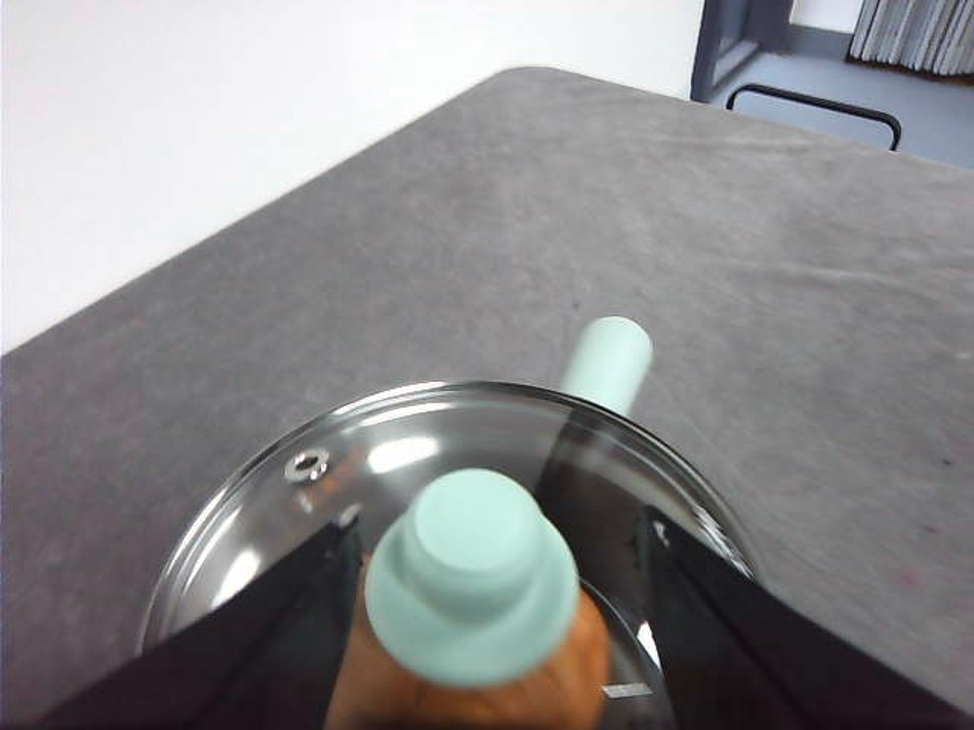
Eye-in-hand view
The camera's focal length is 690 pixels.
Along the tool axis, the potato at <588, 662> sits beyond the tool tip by 4.5cm.
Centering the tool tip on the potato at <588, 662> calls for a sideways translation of 2.4cm right.
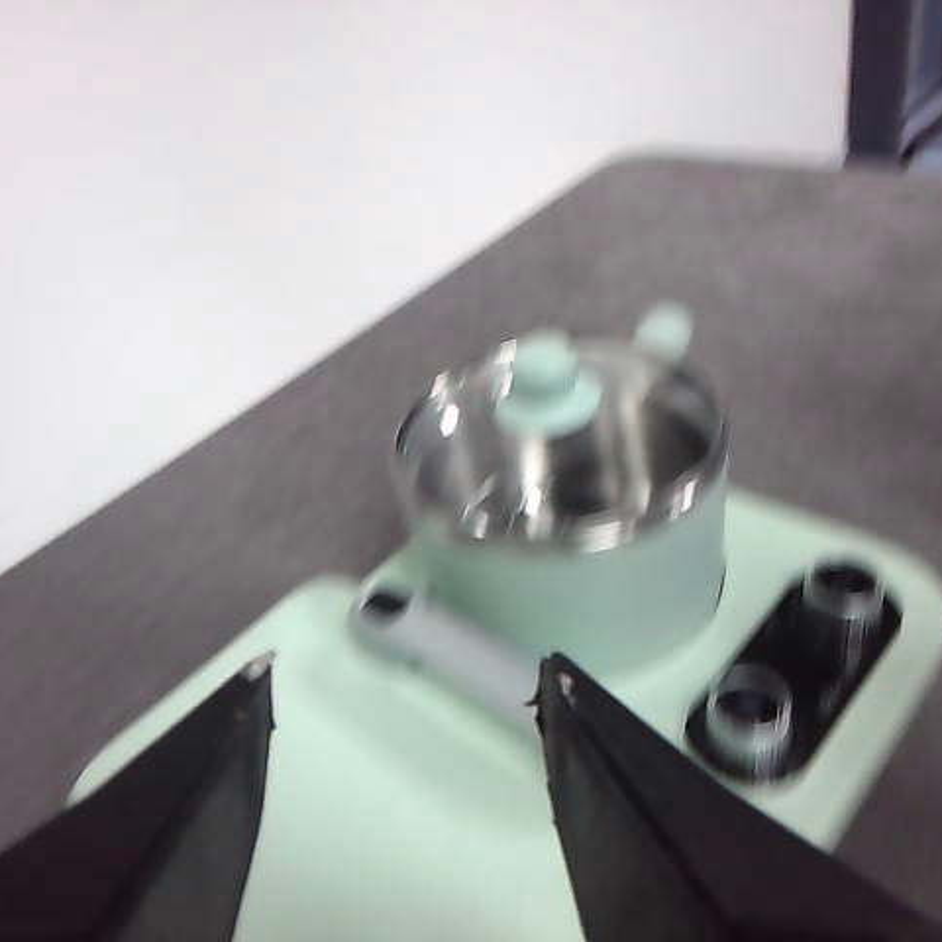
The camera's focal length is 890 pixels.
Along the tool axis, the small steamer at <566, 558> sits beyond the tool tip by 23.0cm.
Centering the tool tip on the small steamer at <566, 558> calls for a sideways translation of 6.6cm right.
